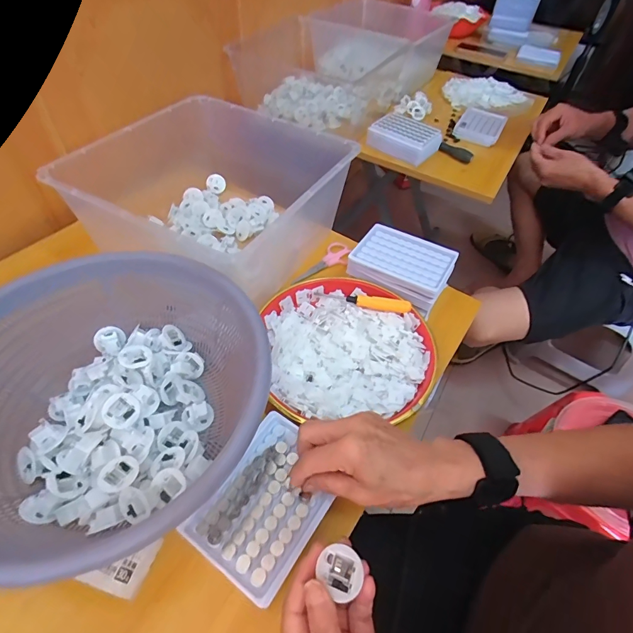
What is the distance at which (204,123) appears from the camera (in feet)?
2.057

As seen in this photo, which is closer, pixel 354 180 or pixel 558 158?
pixel 558 158

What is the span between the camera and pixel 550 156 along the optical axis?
777 millimetres

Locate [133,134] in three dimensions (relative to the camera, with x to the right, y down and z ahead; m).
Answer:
(-0.258, -0.256, 0.543)

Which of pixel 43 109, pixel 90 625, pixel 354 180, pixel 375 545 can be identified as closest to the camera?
pixel 90 625

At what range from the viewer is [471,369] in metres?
1.047

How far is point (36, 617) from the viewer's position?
30.1 cm

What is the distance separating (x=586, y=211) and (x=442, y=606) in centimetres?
75.0

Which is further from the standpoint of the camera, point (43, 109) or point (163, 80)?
point (163, 80)

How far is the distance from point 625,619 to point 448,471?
0.121m

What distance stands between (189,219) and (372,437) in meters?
0.462

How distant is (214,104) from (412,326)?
450mm

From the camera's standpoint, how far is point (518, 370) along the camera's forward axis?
1075 mm

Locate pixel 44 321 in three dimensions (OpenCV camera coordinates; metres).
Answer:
(-0.277, 0.005, 0.393)

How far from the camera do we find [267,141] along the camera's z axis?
0.599 metres

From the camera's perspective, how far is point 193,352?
1.486 ft

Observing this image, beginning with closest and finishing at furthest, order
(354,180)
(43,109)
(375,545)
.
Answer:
(375,545) < (43,109) < (354,180)

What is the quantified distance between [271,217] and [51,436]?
418mm

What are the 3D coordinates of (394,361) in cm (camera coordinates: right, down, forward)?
(9.3, 5.3, 45.6)

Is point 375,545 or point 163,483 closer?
point 163,483

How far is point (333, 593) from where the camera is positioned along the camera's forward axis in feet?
0.824

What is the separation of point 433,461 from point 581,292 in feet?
2.133

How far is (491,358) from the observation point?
105.9 cm
